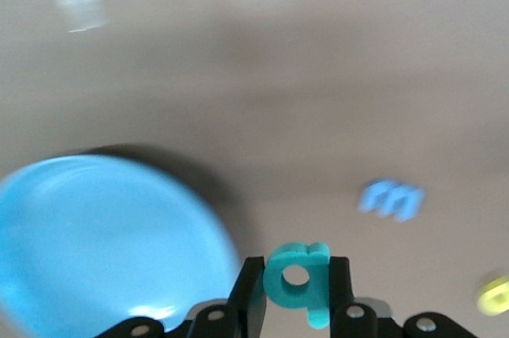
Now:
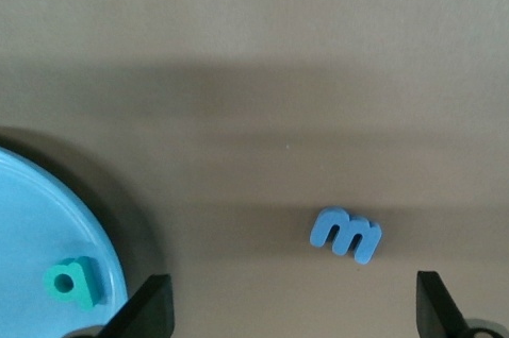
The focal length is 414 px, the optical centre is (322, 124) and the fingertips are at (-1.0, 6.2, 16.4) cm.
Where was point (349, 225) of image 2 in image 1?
[392, 192]
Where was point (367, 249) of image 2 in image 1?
[408, 208]
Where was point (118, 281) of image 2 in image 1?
[228, 249]
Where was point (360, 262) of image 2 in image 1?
[403, 218]
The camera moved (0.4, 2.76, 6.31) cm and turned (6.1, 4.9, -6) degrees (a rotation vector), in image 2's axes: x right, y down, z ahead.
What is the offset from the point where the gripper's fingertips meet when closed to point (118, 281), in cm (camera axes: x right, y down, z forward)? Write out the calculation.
Same point in image 1: (228, 249)
Lens distortion: small
Without the rotation = (228, 249) rotated by (-6.1, -4.9, 6) degrees = (170, 289)
Parallax in x = 170 - 118 = 52 px
Pixels from centre = 170 - 322 = -152 px
Depth = (focal length * move right - pixels from centre * move ahead) / parallax = (414 * 0.4 - (-152) * 6.31) / 52 = (165.6 - (-959.12)) / 52 = 1124.72 / 52 = 21.6 cm
Right of the camera = (x - centre x) * depth / focal length = (118 - 322) * 21.6 / 414 = -10.6 cm
Down from the camera = (y - centre y) * depth / focal length = (281 - 124) * 21.6 / 414 = 8.2 cm
From the fingertips = (right, down, depth) - fingertips = (-10.6, 8.2, 21.6) - (-1.0, 6.2, 16.4) = (-9.6, 2.0, 5.2) cm
Is that point where the fingertips would close? no
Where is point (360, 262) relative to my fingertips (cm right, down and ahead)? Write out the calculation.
Same point in image 1: (403, 218)
Lens distortion: small
Without the rotation = (403, 218) rotated by (-6.1, -4.9, 6) degrees = (356, 271)
Parallax in y = 271 - 262 = 9 px, too small to triangulate
Estimated depth ~ 23.1 cm
Right of the camera = (x - centre x) * depth / focal length = (360 - 322) * 23.1 / 414 = 2.1 cm
Down from the camera = (y - centre y) * depth / focal length = (262 - 124) * 23.1 / 414 = 7.7 cm
From the fingertips = (right, down, depth) - fingertips = (2.1, 7.7, 23.1) - (-1.0, 6.2, 16.4) = (3.1, 1.5, 6.7) cm
Is that point where the fingertips would close? no
